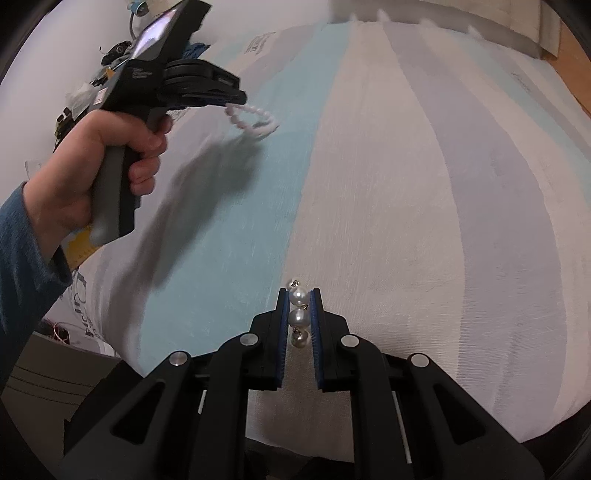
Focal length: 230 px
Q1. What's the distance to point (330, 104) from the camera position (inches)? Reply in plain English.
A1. Looking through the camera, point (330, 104) is about 11.9 in away.

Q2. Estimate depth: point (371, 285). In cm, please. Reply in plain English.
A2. The z-distance from the camera to point (371, 285) is 16.4 cm.

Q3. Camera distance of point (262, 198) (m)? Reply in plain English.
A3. The estimated depth of point (262, 198) from the camera is 0.227 m.

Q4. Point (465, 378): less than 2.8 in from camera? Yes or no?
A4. No.

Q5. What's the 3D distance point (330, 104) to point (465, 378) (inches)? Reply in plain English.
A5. The vector from point (330, 104) to point (465, 378) has a length of 14.6 in.

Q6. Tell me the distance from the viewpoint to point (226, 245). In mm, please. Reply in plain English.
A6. The estimated depth of point (226, 245) from the camera is 209 mm.

